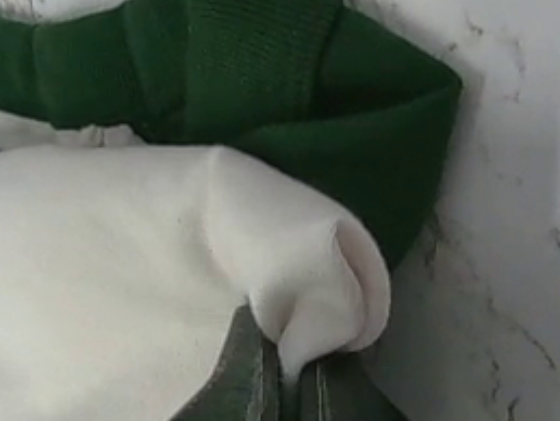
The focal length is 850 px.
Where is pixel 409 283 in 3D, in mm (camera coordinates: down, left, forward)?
(12, -22, 142)

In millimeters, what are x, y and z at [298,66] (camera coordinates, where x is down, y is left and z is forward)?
(-24, -3, 139)

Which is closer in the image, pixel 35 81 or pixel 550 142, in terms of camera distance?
pixel 550 142

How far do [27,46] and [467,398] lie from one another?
0.420 feet

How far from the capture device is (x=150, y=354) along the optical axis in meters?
0.167

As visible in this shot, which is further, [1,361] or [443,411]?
[1,361]

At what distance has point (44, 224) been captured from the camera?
182 mm

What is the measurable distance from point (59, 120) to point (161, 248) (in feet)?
0.168

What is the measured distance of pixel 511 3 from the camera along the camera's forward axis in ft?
0.398

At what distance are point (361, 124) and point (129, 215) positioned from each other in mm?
54

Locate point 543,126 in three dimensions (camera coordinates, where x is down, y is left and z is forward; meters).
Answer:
(-0.012, -0.038, 0.121)

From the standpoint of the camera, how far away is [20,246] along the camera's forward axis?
0.190m

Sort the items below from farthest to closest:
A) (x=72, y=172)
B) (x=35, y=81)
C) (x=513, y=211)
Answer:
(x=35, y=81) > (x=72, y=172) > (x=513, y=211)

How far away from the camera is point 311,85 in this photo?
0.139 metres

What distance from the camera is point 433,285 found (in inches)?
5.47

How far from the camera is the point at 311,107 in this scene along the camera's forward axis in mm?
141

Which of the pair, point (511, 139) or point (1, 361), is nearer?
point (511, 139)

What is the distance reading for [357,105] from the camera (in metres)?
0.138

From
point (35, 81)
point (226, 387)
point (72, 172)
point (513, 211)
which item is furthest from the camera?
point (35, 81)

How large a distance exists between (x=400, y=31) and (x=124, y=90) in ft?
0.215

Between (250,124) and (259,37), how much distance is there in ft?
0.050

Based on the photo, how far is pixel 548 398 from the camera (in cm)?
12.8

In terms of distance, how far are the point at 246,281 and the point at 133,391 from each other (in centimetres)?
5.1
